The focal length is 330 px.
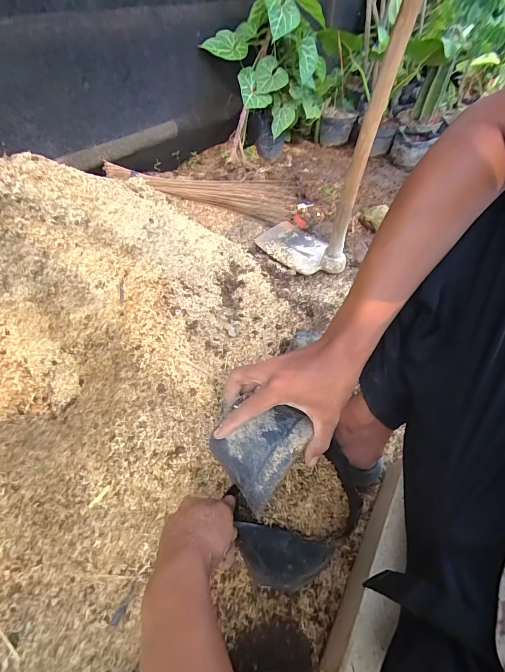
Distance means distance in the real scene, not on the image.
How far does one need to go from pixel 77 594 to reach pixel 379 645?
39.1 cm

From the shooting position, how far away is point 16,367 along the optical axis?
70.6cm

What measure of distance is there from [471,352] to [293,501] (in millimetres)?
259

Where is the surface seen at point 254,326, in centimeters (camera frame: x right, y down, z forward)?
(0.4, -2.3, 82.0)

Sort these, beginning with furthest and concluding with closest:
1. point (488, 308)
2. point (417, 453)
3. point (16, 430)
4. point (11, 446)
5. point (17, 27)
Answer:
point (17, 27)
point (16, 430)
point (11, 446)
point (417, 453)
point (488, 308)

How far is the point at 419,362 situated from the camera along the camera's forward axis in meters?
0.401

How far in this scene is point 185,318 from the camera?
2.344ft

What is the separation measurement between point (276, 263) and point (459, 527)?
0.827 m

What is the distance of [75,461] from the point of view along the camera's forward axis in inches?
19.97

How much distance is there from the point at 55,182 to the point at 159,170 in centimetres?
67.0

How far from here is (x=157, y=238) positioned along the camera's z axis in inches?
34.11

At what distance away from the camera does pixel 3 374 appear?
0.705 m

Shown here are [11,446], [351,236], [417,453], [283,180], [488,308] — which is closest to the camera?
[488,308]

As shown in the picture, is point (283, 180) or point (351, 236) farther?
point (283, 180)

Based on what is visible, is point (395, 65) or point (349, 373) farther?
point (395, 65)

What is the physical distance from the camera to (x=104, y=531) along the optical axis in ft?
1.548

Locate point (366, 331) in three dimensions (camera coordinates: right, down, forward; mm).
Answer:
(117, -5, 335)

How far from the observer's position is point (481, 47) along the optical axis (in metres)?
1.645

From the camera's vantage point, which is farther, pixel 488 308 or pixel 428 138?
pixel 428 138

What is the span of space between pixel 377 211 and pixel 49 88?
101.5cm

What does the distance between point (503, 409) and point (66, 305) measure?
2.588 feet

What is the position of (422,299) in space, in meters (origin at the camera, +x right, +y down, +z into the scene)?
(0.184, -0.039, 0.356)

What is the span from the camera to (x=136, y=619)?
1.414ft
